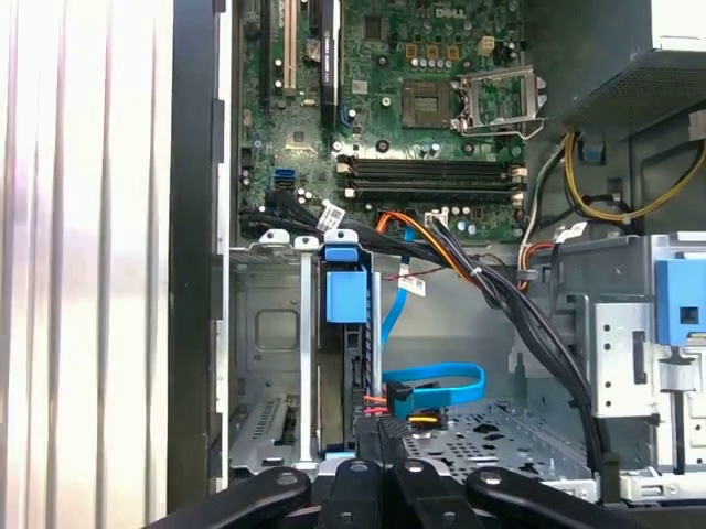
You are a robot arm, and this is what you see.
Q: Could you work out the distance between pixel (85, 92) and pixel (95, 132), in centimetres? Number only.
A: 3.7
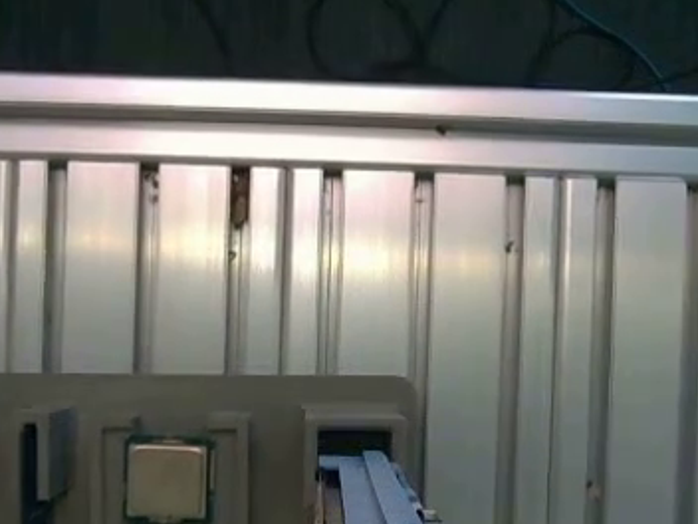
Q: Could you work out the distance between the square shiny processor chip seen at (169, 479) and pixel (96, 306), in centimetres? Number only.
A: 8.3
